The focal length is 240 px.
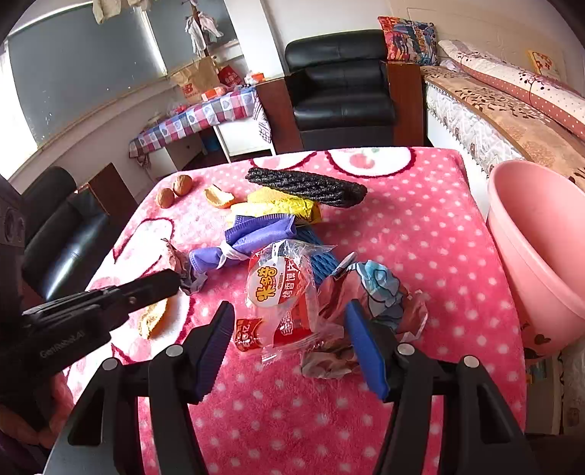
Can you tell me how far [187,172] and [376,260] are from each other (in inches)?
14.87

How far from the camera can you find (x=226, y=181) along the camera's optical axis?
0.348 metres

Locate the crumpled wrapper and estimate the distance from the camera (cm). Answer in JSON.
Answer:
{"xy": [373, 303], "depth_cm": 12.4}

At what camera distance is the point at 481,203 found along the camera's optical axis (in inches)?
21.90

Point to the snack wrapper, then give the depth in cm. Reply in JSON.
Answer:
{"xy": [278, 303], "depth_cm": 13.4}

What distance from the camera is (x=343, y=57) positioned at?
49.14 inches

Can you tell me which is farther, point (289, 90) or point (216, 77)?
point (216, 77)

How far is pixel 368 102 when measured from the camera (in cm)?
105.4

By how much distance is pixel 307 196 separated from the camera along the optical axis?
194 mm

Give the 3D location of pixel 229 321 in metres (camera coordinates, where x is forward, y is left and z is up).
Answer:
(0.109, 0.031, -0.041)

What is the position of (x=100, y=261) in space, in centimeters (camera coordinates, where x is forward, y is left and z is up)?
(83.1, 90.7, -10.6)

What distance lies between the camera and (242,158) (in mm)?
1670

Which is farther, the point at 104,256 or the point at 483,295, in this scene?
the point at 104,256

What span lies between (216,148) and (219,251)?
2134 mm

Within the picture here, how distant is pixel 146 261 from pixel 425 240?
32.0cm

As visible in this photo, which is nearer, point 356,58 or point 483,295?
point 483,295

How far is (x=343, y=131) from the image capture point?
1186 millimetres

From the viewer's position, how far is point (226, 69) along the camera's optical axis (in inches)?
63.34

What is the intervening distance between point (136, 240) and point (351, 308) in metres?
0.338
